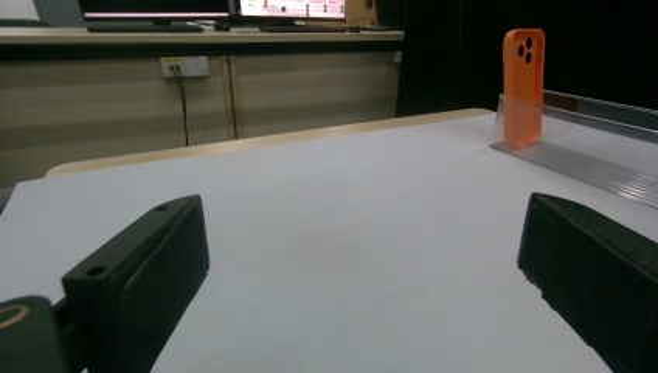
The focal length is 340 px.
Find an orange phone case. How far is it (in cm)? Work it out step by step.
Pixel: (523, 42)
Edges: (523, 30), (523, 145)
Size in pixels = 145 − 30 = 115 px
Real size ≈ 15.2 cm
Distance from the camera = focal length × real size / size in pixels = 340 × 15.2 / 115 = 44.9 cm
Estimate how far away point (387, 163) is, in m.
0.412
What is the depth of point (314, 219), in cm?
30.0
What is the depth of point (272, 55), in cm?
147.7
